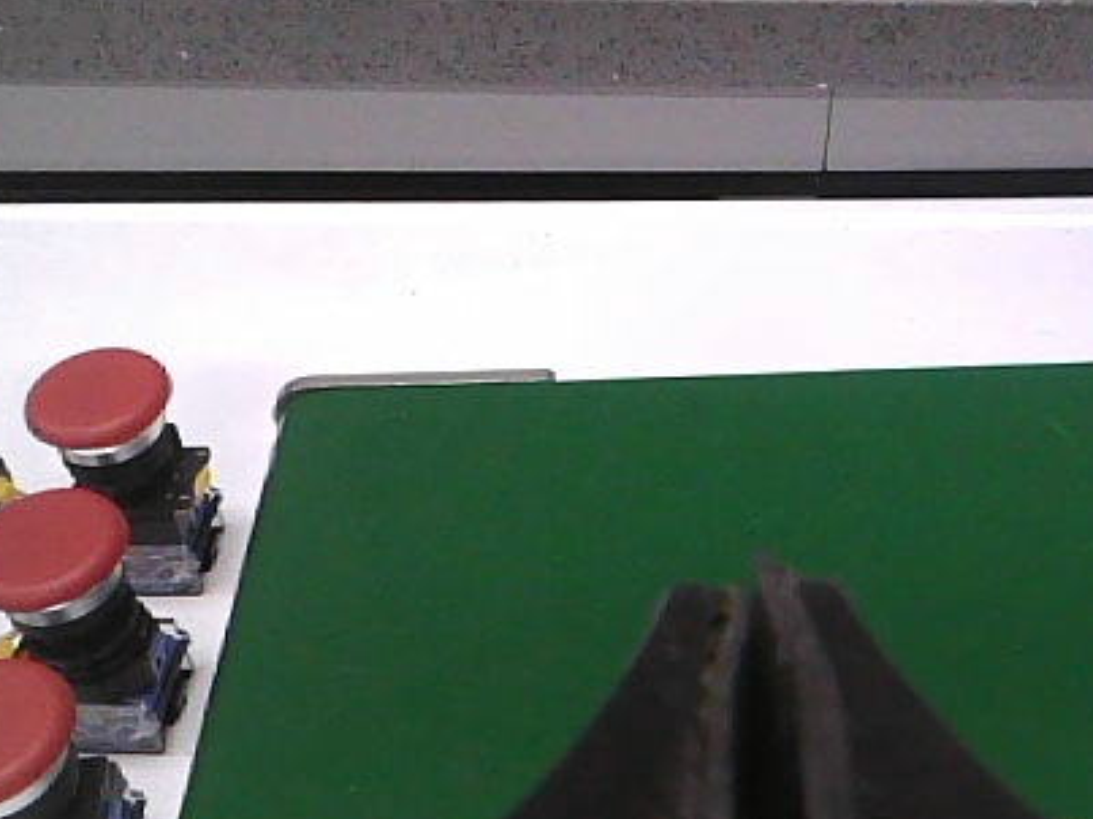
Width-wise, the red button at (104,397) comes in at 3.7 cm.
